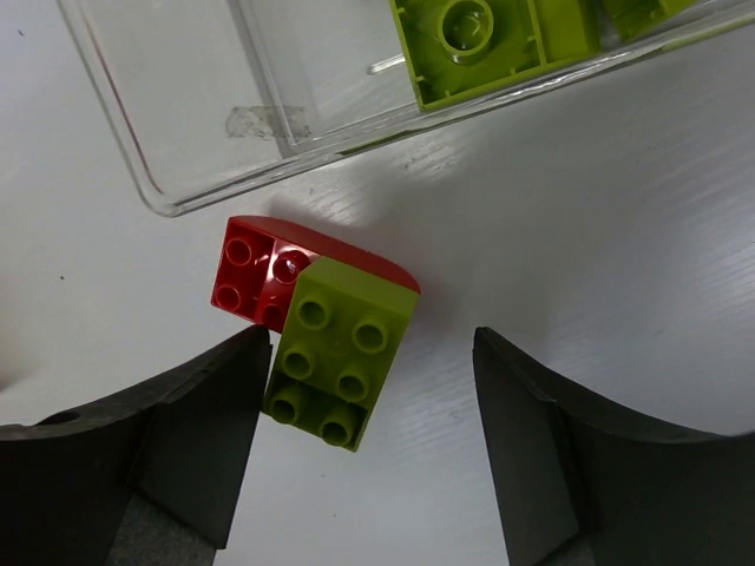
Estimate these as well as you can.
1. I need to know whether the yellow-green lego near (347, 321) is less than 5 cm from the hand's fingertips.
Yes.
